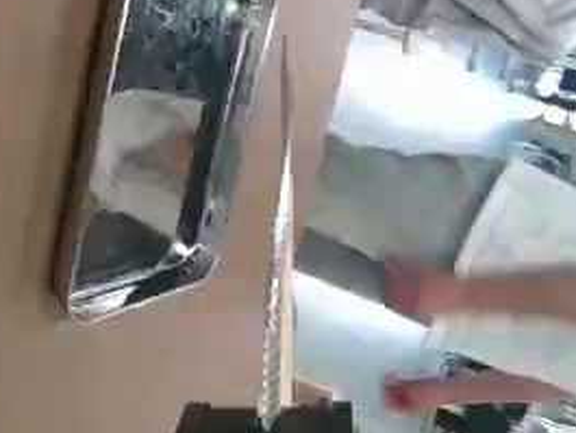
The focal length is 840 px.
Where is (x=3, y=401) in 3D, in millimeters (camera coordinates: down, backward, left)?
(119, -556, 184)

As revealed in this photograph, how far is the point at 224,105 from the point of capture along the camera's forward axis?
702mm

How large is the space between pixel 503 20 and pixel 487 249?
0.691 metres

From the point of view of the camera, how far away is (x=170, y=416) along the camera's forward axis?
0.792m

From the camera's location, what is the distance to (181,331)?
0.757 metres

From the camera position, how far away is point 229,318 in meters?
0.844

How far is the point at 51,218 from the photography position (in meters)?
0.542

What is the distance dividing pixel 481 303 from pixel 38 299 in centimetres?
77.1

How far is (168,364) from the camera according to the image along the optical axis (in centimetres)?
75.4

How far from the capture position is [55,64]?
0.502 metres

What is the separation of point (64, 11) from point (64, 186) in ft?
0.369

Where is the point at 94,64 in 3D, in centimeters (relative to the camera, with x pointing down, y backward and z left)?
(-9.7, -53.3, 12.2)

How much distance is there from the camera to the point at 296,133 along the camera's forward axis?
2.823 feet

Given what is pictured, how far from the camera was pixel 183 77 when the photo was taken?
635 mm

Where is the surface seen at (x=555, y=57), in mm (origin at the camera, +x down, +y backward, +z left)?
(-346, -1792, -582)
